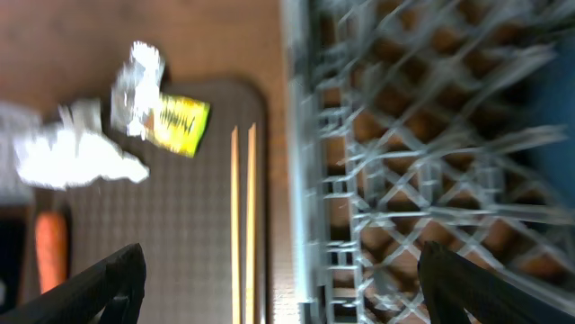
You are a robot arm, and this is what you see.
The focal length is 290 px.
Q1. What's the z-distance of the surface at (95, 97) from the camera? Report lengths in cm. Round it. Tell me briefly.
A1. It's about 38 centimetres away.

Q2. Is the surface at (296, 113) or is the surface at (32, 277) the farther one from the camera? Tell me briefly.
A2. The surface at (32, 277), I'd say.

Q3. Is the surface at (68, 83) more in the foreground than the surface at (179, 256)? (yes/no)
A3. no

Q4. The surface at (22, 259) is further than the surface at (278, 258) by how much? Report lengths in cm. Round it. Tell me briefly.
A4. The surface at (22, 259) is farther by 7 centimetres.

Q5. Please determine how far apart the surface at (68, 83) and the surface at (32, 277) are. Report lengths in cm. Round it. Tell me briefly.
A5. Straight line: 25 centimetres.

